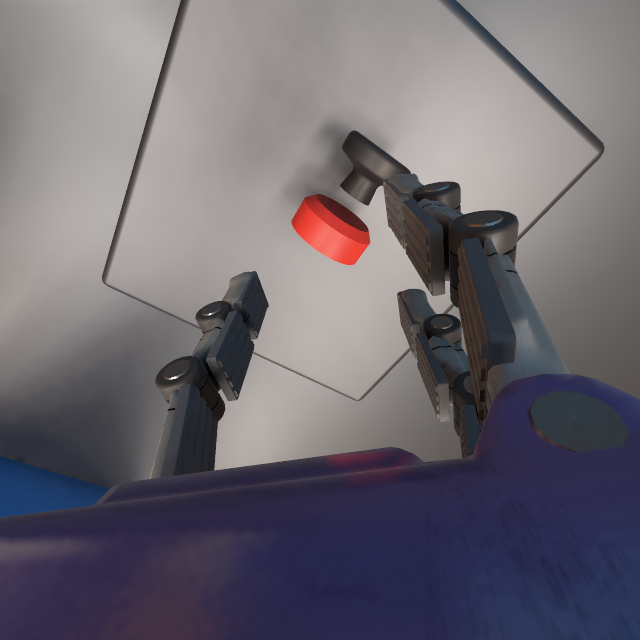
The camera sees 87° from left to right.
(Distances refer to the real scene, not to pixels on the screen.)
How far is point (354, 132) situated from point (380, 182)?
33 millimetres

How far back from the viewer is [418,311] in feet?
0.484

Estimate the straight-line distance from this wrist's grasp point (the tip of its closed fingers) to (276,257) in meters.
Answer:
0.157

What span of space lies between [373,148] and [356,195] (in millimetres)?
31

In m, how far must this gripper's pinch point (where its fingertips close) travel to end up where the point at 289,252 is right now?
0.153

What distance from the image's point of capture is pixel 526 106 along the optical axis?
0.753ft

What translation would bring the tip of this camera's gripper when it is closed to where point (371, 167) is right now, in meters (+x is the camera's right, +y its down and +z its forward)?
(0.027, -0.078, 0.050)

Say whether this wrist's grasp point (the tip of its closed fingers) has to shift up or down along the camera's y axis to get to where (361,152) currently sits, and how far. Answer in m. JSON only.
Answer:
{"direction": "up", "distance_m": 0.087}

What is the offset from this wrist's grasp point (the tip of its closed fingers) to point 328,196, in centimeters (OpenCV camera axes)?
(0.4, -8.6, 11.7)

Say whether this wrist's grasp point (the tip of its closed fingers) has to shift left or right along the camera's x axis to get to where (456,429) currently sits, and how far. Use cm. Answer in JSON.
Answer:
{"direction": "right", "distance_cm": 4.5}

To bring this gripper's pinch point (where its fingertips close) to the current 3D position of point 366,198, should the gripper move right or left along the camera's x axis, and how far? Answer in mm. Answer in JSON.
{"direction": "right", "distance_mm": 28}

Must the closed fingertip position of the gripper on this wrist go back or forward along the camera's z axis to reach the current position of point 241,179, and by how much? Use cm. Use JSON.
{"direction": "forward", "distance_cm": 11.1}

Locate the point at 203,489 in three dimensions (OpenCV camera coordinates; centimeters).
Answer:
(-1.5, 2.1, 4.2)

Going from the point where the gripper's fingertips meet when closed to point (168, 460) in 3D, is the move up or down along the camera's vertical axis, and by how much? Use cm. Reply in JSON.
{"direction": "down", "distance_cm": 4.4}

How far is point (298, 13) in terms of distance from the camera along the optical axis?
8.06 inches

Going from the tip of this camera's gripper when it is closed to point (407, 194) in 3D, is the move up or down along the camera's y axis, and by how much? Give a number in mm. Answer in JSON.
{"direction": "up", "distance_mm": 31}

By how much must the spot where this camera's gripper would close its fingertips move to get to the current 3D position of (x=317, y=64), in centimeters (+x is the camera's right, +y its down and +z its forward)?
(-0.4, -15.6, 7.2)

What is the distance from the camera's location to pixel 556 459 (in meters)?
0.029

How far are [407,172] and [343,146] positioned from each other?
0.140 ft

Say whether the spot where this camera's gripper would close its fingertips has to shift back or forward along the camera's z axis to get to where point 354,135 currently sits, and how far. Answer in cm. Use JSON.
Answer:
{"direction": "forward", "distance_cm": 5.3}
